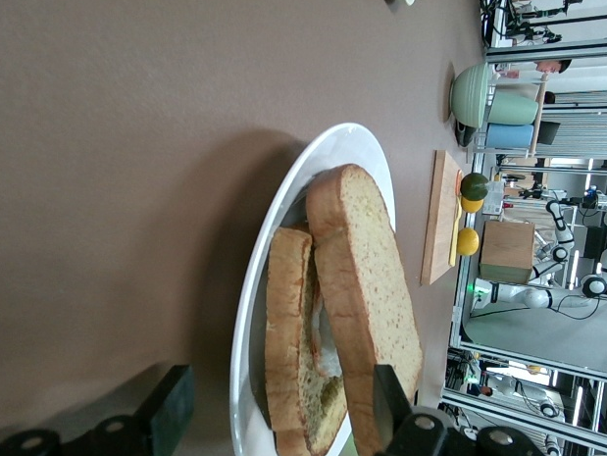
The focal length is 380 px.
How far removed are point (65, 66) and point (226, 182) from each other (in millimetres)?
79

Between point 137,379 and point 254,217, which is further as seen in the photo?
point 254,217

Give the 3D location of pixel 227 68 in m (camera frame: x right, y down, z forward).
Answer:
(-0.034, -0.071, 0.170)

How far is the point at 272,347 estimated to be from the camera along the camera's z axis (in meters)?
0.179

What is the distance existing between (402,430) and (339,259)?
0.079 m

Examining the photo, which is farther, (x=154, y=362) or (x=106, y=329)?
(x=154, y=362)

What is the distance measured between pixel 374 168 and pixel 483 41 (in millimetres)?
1133

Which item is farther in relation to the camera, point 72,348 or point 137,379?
point 137,379

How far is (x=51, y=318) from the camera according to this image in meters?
0.113

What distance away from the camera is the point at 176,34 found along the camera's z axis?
14.2cm

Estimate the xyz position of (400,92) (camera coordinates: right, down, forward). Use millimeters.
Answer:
(107, -150, 420)

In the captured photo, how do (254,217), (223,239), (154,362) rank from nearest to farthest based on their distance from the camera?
1. (154,362)
2. (223,239)
3. (254,217)

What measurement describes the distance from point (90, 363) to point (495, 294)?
268.3 centimetres

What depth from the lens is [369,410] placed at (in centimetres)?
16.4

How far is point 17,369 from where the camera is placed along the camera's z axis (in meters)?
0.106

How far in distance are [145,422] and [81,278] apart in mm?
49

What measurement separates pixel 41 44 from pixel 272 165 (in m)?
0.120

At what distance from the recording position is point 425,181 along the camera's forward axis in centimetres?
60.3

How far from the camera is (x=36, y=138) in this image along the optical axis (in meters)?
0.105

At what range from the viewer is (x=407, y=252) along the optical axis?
0.543 metres

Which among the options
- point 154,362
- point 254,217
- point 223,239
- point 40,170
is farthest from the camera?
point 254,217

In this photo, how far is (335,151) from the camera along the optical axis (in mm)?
218

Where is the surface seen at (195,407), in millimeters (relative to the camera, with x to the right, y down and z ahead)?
(-50, 83, 174)
